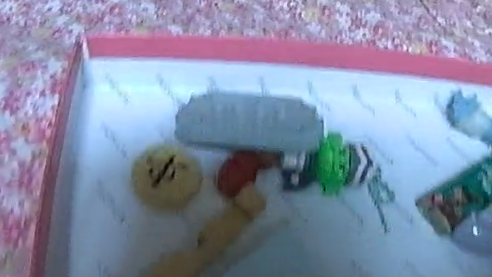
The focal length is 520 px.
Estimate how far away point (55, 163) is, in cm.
20.0
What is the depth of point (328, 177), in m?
0.228
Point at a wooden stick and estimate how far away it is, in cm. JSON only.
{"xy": [194, 260], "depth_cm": 19.6}
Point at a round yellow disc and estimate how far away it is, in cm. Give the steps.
Location: (166, 176)
Edges: (131, 177), (203, 177)
Span in pixels = 203 - 131 = 72 px
Actual span ≈ 3.1 cm
Depth = focal length * actual span / span in pixels = 520 * 3.1 / 72 = 22.4 cm
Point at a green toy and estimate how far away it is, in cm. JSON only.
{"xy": [330, 163], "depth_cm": 22.6}
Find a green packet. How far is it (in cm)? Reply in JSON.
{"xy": [476, 186], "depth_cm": 23.8}
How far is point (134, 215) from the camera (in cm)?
21.6
